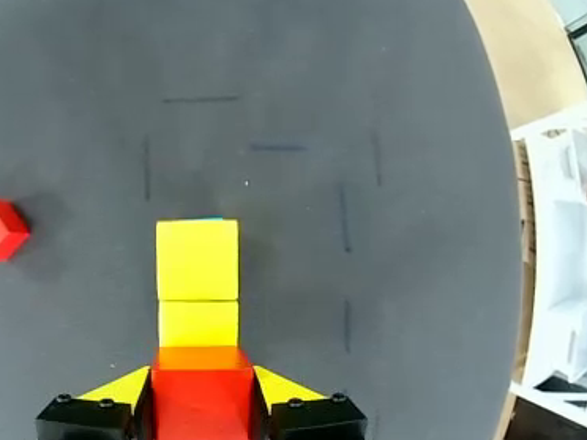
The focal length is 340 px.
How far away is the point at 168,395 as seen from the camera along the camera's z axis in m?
0.085

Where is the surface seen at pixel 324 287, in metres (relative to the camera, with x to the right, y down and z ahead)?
(0.022, 0.045, 0.223)

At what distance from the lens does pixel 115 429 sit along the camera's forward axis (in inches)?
2.21

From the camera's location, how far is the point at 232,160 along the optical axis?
0.213 meters

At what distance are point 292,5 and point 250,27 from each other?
0.047 metres

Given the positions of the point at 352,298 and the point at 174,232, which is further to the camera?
the point at 352,298

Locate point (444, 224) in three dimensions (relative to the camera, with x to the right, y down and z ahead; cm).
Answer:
(12.5, 0.1, 25.5)

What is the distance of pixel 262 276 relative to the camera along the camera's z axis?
8.36 inches

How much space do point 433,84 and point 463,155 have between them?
0.067 m

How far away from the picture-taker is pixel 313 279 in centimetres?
22.1

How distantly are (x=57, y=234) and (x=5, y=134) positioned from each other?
92 millimetres

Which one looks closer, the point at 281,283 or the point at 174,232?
the point at 174,232

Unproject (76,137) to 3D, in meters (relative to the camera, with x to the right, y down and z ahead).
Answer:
(-0.142, -0.060, 0.186)

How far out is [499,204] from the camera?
27.8cm

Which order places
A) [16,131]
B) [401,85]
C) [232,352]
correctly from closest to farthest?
[232,352]
[16,131]
[401,85]

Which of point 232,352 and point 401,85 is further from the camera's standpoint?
point 401,85

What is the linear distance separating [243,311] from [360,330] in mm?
87

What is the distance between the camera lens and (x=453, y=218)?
0.849 feet

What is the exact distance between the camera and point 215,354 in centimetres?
10.2

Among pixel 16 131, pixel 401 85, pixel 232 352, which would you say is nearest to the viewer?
pixel 232 352

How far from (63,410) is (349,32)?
30.1cm

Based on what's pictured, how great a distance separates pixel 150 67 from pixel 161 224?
5.95 inches

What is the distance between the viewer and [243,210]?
212 millimetres
